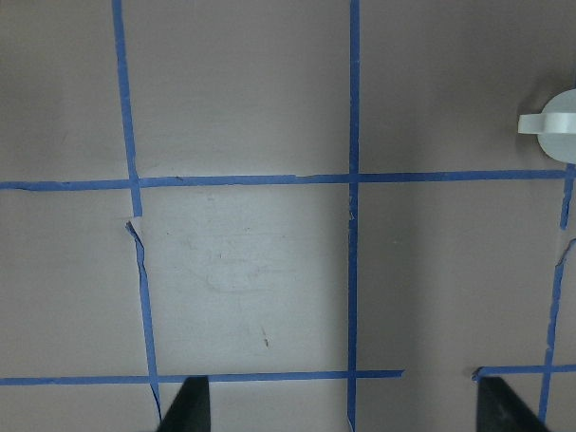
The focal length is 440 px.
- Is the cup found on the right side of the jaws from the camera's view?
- Yes.
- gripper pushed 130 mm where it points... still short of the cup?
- Yes.
